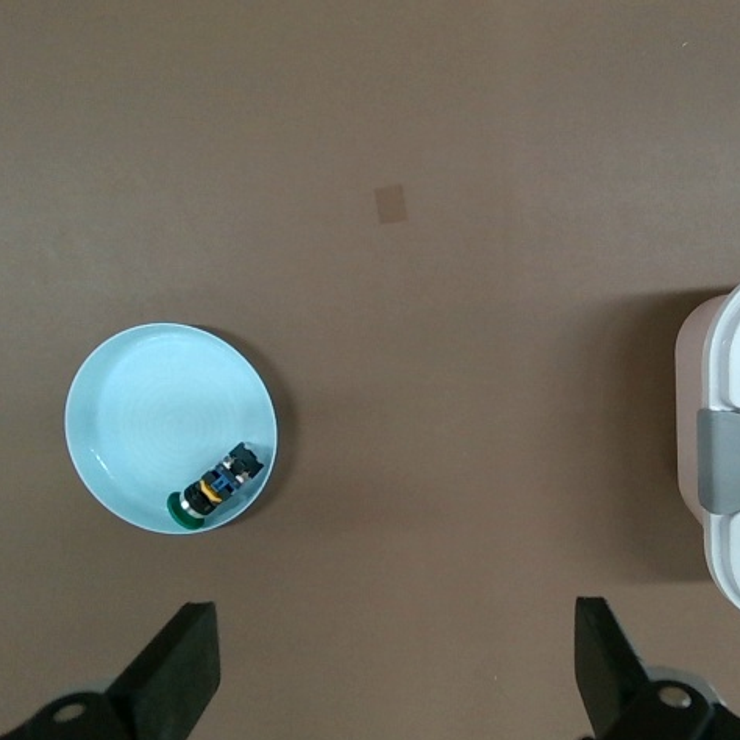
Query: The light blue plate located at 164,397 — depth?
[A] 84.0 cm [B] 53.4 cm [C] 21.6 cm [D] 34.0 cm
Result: B
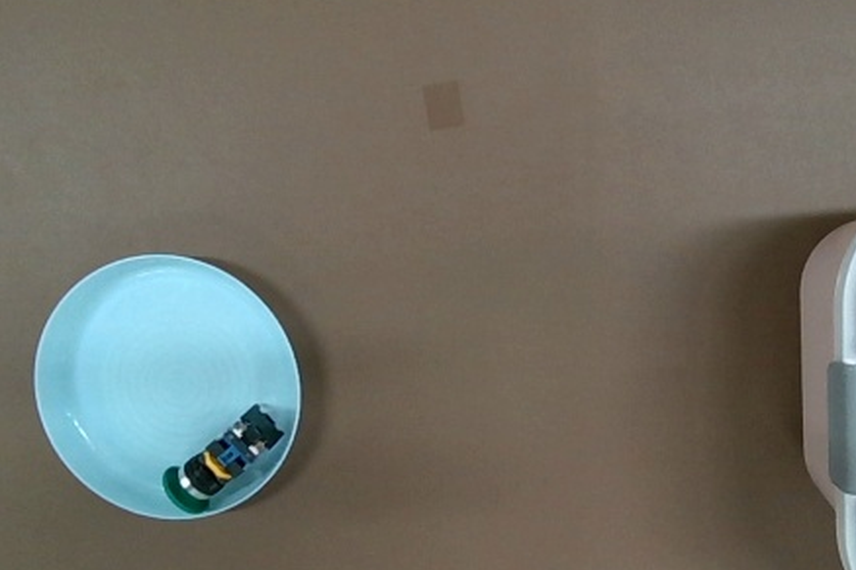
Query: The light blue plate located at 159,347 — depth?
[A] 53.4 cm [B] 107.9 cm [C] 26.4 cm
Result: A
